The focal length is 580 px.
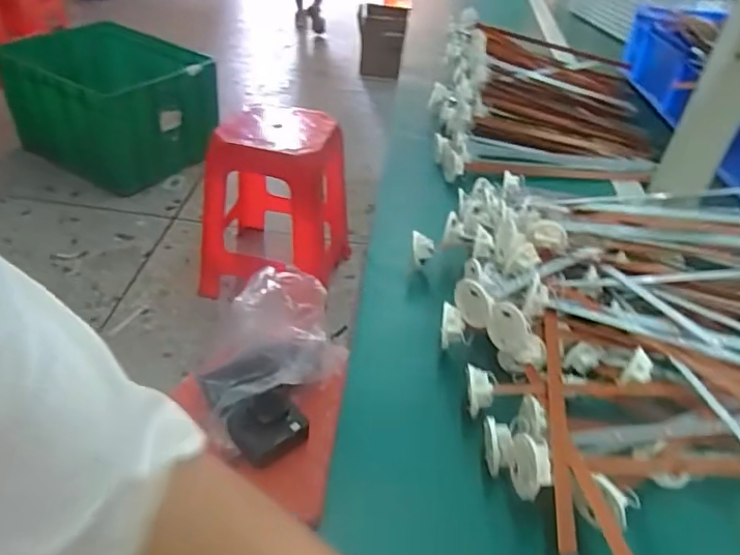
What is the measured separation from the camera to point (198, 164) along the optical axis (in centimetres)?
229.7

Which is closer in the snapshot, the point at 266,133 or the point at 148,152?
the point at 266,133

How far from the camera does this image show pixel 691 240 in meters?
0.559

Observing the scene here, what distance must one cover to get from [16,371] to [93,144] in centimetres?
225.0

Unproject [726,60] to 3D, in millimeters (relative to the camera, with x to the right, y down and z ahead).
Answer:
(332, -202, 542)

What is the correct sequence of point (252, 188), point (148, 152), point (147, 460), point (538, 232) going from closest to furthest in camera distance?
point (147, 460) → point (538, 232) → point (252, 188) → point (148, 152)

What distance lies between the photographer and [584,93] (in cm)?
93.3

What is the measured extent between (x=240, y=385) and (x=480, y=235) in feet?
1.269

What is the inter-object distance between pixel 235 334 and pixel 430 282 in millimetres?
332

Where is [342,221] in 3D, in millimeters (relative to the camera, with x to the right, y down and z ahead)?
(-86, -176, 1810)

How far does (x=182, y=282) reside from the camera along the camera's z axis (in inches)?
68.85

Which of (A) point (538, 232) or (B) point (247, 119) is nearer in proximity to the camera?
(A) point (538, 232)

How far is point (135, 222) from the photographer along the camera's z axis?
6.501 feet

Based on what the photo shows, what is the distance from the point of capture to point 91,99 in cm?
204.0

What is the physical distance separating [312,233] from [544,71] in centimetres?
106.2

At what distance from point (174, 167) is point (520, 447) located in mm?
2206

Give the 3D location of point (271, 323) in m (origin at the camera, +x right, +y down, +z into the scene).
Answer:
(-0.135, 0.063, 0.794)

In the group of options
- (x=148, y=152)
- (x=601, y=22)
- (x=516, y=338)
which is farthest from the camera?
(x=148, y=152)

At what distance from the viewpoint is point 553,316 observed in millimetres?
475

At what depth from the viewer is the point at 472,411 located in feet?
1.425

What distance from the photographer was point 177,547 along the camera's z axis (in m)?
0.286

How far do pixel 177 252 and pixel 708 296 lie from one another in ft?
5.466
